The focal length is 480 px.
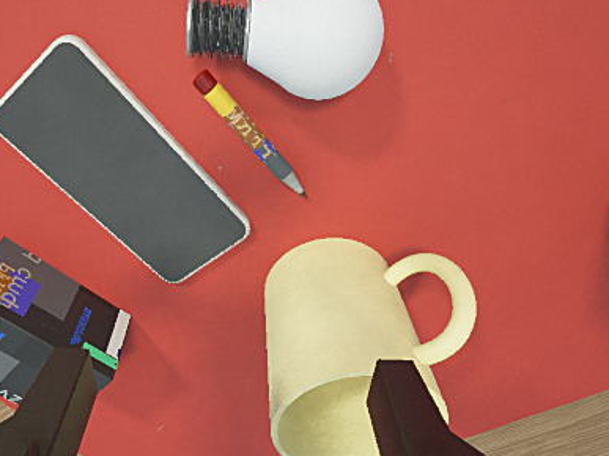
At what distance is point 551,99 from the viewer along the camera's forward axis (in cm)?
27.1

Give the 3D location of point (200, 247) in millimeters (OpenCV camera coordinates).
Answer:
(-65, 12, 285)

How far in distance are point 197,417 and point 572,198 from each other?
0.305m

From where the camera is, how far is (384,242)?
1.007 ft

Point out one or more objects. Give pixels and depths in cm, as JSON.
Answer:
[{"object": "mug", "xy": [340, 337], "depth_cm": 22.9}, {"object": "pen", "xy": [246, 129], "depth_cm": 24.8}, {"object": "phone", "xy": [117, 161], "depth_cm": 25.0}, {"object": "box", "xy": [22, 324], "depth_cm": 24.4}, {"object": "bulb", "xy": [296, 32], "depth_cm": 19.2}]

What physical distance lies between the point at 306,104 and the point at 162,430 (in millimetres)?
295

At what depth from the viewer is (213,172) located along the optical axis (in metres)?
0.269

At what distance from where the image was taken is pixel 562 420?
1.733 m

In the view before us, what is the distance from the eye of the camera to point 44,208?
0.268 meters

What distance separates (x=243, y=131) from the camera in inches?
9.77

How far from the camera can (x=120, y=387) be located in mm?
355

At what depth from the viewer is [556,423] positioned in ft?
5.709

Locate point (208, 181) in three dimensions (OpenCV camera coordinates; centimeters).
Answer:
(-5.5, -2.6, 26.4)
